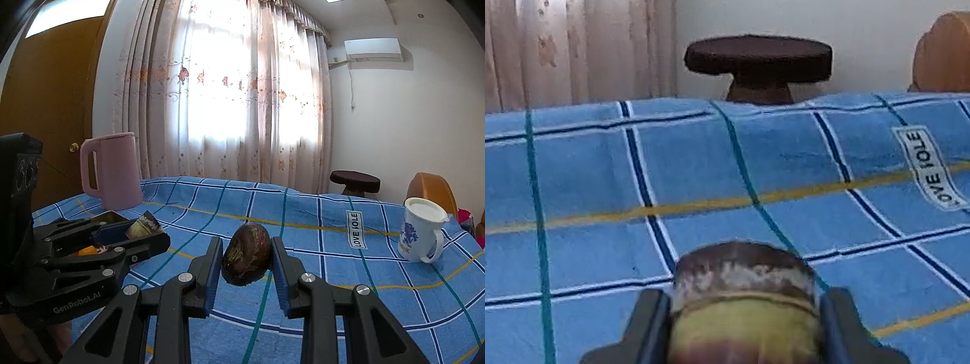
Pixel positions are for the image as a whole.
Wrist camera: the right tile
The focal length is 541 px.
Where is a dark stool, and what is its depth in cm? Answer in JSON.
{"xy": [758, 63], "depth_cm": 203.1}
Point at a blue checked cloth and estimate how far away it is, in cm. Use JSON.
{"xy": [495, 235], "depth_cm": 33.9}
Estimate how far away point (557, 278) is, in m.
0.305
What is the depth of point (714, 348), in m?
0.098
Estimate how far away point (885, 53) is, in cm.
244.2
